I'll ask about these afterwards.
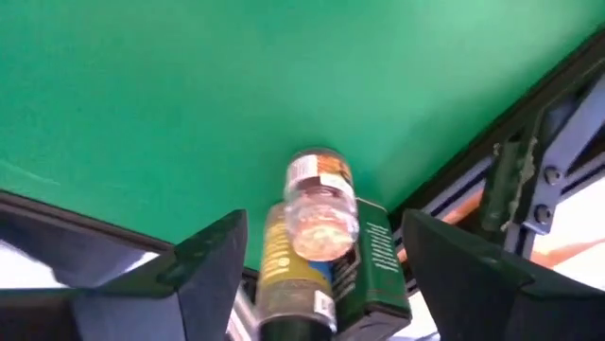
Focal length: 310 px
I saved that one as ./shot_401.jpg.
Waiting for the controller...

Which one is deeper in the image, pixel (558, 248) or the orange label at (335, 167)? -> pixel (558, 248)
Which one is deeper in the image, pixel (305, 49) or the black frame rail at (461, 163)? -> the black frame rail at (461, 163)
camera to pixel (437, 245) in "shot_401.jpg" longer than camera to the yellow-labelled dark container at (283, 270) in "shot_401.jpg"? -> no
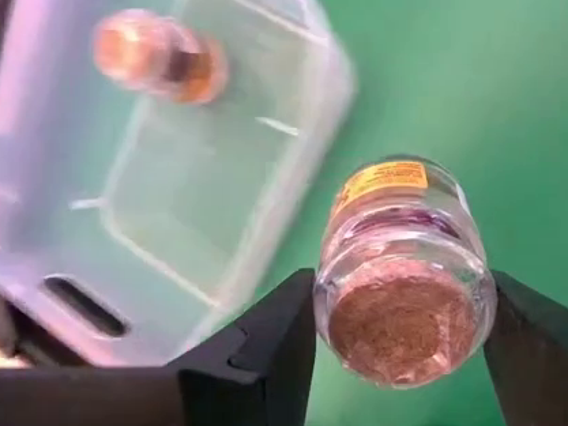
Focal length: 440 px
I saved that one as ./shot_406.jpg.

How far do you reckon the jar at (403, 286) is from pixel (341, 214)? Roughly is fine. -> approx. 3 cm
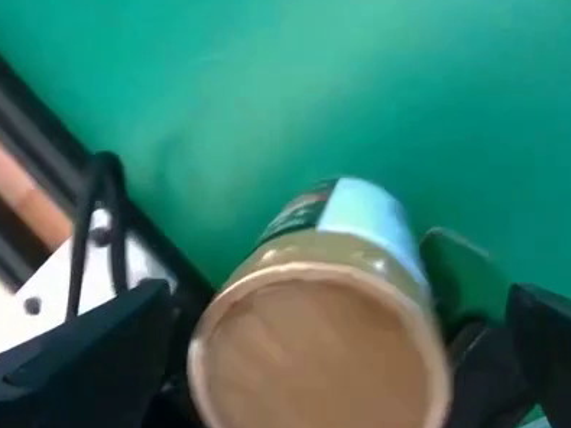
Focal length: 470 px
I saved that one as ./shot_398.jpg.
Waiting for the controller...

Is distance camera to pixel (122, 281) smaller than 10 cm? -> no
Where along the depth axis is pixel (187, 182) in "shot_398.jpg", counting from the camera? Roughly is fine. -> approx. 22 cm
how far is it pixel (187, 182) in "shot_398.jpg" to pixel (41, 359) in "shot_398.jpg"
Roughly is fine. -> approx. 16 cm
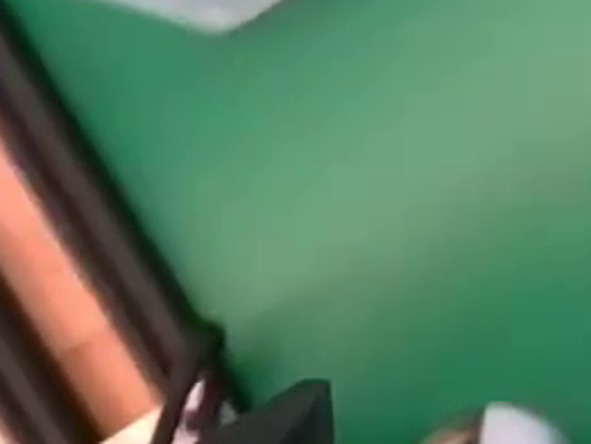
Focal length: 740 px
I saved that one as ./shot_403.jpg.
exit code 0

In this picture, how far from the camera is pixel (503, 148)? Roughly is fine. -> approx. 24 cm
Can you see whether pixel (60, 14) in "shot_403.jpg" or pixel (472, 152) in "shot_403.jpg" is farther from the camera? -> pixel (60, 14) in "shot_403.jpg"
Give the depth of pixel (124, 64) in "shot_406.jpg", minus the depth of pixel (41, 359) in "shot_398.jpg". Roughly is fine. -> 16 cm
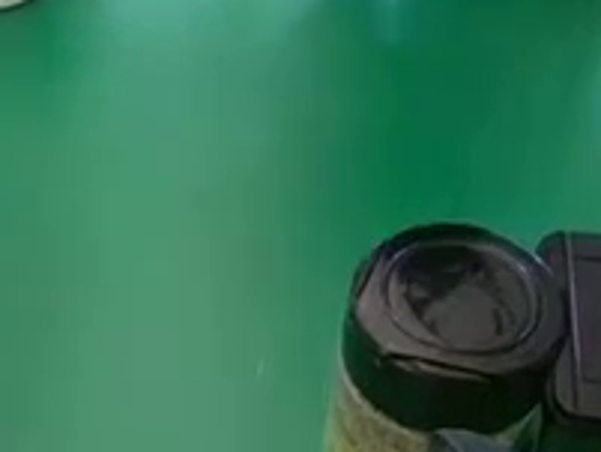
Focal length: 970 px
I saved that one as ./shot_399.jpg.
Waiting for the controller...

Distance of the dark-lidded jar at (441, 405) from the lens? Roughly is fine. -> approx. 20 cm
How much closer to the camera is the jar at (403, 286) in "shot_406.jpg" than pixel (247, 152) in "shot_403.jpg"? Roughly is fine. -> 18 cm
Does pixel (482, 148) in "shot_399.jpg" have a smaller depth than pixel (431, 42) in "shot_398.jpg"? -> no
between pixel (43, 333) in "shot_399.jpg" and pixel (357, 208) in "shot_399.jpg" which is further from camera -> pixel (357, 208) in "shot_399.jpg"
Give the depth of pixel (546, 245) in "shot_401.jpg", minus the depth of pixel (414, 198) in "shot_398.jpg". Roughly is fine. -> 4 cm
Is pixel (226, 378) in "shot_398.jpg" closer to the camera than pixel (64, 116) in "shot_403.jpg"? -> yes
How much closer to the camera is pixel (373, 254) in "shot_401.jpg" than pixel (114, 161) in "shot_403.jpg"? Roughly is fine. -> 10 cm
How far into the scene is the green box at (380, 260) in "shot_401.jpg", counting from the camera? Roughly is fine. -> approx. 18 cm
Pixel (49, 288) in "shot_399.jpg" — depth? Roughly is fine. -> approx. 34 cm
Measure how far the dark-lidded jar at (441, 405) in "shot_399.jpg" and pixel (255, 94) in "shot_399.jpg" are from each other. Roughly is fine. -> approx. 24 cm
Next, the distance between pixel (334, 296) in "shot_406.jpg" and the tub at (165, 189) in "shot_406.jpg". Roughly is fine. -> approx. 23 cm
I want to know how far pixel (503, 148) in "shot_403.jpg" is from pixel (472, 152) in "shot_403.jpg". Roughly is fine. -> approx. 1 cm
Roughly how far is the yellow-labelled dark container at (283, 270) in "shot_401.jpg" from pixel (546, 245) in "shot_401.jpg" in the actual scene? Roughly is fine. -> approx. 22 cm
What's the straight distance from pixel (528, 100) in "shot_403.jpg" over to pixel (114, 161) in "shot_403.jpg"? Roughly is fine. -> approx. 15 cm
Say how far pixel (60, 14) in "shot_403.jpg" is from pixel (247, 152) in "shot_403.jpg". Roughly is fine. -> approx. 8 cm
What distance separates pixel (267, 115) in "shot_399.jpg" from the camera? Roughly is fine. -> approx. 41 cm
